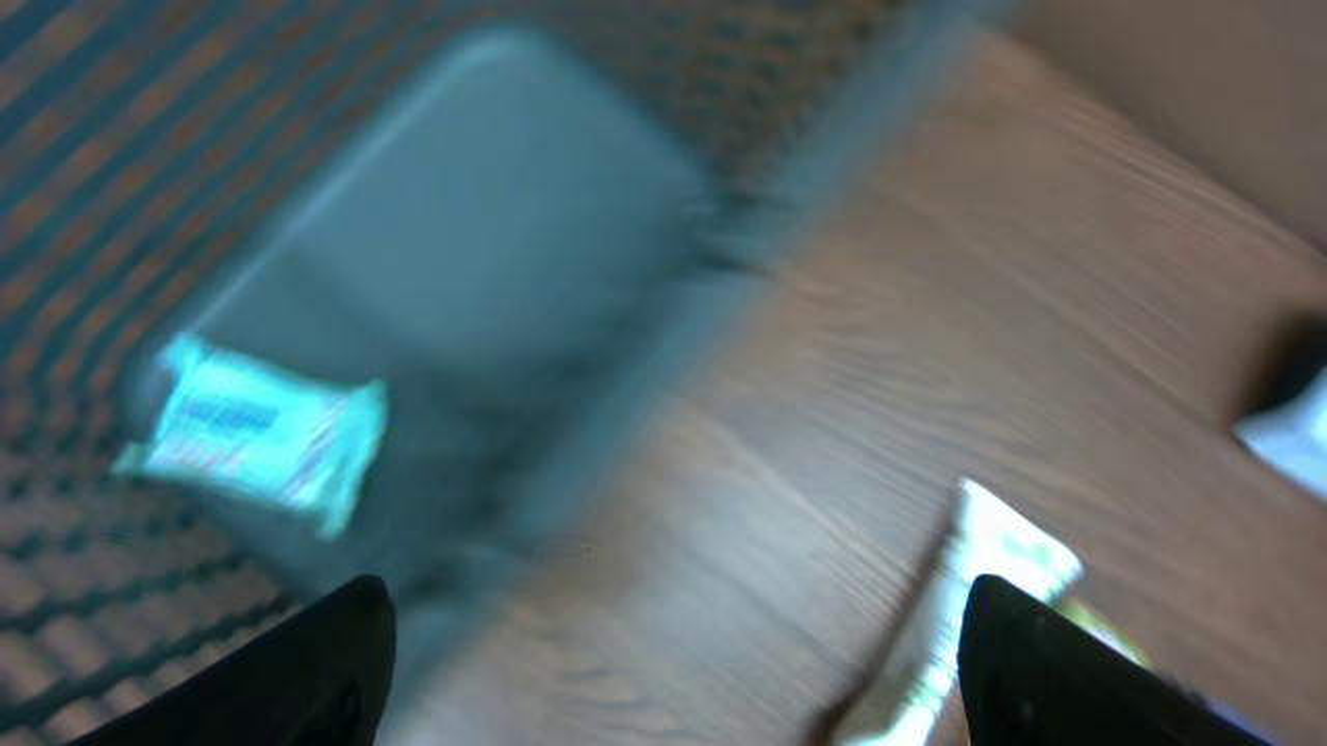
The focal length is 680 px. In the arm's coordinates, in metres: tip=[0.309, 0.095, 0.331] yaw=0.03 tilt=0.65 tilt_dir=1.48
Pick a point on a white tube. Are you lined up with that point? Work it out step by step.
White tube: at (998, 546)
Spot straight below the gripper: (614, 529)
Gap right in the image ≈ 0.240 m
Gap up in the image ≈ -0.009 m
Image right, in the arm's axes = (cos(yaw), sin(yaw)) = (cos(0.03), sin(0.03)) = (1.000, 0.030)
Image up, in the arm's axes = (-sin(yaw), cos(yaw)) = (-0.030, 1.000)
Move = gap right · image right + gap up · image up = 0.240 · (1.000, 0.030) + (-0.009) · (-0.030, 1.000) = (0.240, -0.002) m
New position = tip + move = (0.309, 0.095) + (0.240, -0.002) = (0.549, 0.093) m
Length of the move = √(0.240² + (-0.002)²) = 0.240 m
Lined up (within 0.02 m)? 0.240 ≥ 0.02, so no
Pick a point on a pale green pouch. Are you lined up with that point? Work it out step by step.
Pale green pouch: at (264, 436)
Spot straight below the gripper: (614, 529)
Gap right in the image ≈ -0.197 m
Gap up in the image ≈ 0.050 m
Image right, in the arm's axes = (cos(yaw), sin(yaw)) = (cos(0.03), sin(0.03)) = (1.000, 0.030)
Image up, in the arm's axes = (-sin(yaw), cos(yaw)) = (-0.030, 1.000)
Move = gap right · image right + gap up · image up = -0.197 · (1.000, 0.030) + 0.050 · (-0.030, 1.000) = (-0.199, 0.044) m
New position = tip + move = (0.309, 0.095) + (-0.199, 0.044) = (0.110, 0.139) m
Length of the move = √((-0.199)² + 0.044²) = 0.204 m
Lined up (within 0.02 m)? 0.204 ≥ 0.02, so no
